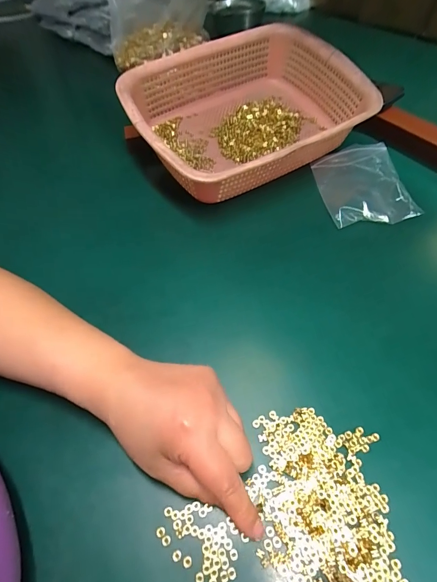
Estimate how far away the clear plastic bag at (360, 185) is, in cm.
41.3
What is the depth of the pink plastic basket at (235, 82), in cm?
45.3
